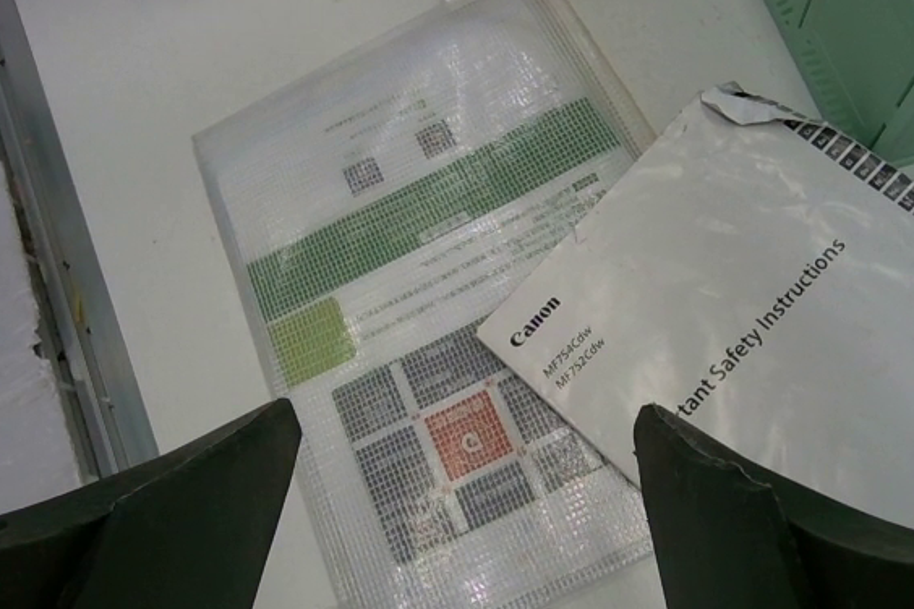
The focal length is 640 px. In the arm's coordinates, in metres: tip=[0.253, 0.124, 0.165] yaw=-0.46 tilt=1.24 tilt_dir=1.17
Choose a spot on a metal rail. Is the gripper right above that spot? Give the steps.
Metal rail: pixel (46, 276)
Going straight down, the gripper lands at: (527, 495)
Error right in the image ≈ -0.293 m
Error up in the image ≈ 0.133 m
Image right, in the arm's axes = (cos(yaw), sin(yaw)) = (cos(-0.46), sin(-0.46)) = (0.896, -0.444)
Image up, in the arm's axes = (-sin(yaw), cos(yaw)) = (0.444, 0.896)
Move = error right * image right + error up * image up = -0.293 * (0.896, -0.444) + 0.133 * (0.444, 0.896) = (-0.203, 0.249) m
Target = tip + move = (0.253, 0.124) + (-0.203, 0.249) = (0.050, 0.373) m
Length of the move = sqrt((-0.203)^2 + 0.249^2) = 0.321 m
Lined up (within 0.02 m)? 0.321 >= 0.02, so no
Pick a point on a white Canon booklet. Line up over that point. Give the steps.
White Canon booklet: pixel (781, 340)
Going straight down, the gripper lands at: (527, 495)
Error right in the image ≈ 0.114 m
Error up in the image ≈ 0.064 m
Image right, in the arm's axes = (cos(yaw), sin(yaw)) = (cos(-0.46), sin(-0.46)) = (0.896, -0.444)
Image up, in the arm's axes = (-sin(yaw), cos(yaw)) = (0.444, 0.896)
Move = error right * image right + error up * image up = 0.114 * (0.896, -0.444) + 0.064 * (0.444, 0.896) = (0.131, 0.007) m
Target = tip + move = (0.253, 0.124) + (0.131, 0.007) = (0.384, 0.131) m
Length of the move = sqrt(0.131^2 + 0.007^2) = 0.131 m
Lined up already (within 0.02 m)? 0.131 >= 0.02, so no
